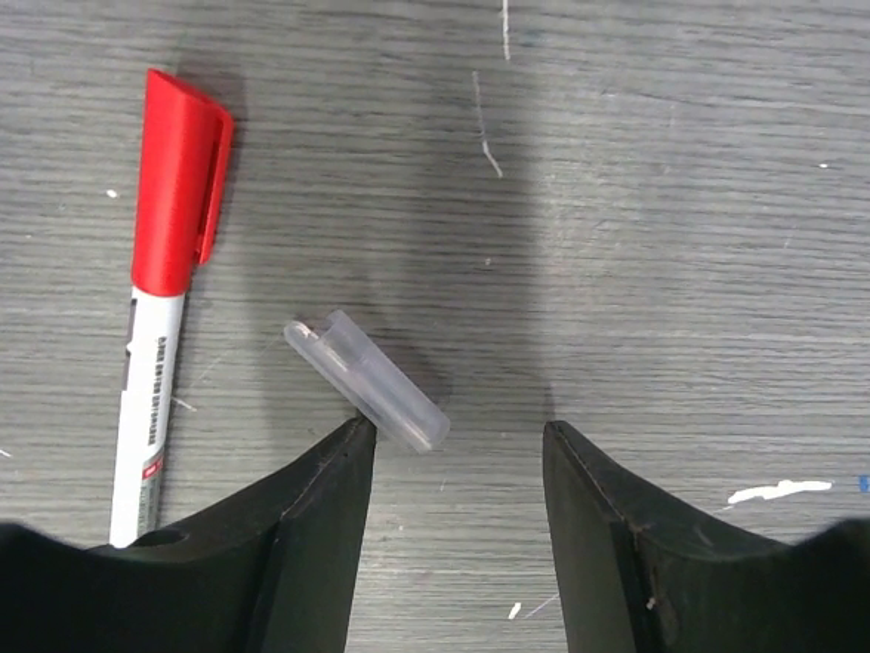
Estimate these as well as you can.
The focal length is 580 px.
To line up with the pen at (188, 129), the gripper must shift left.
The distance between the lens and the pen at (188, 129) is 0.10 m.
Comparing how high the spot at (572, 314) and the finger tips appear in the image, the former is higher.
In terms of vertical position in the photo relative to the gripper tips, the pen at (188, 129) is further up.
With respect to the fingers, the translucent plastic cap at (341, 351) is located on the left.
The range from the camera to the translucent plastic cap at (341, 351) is 0.14 m.
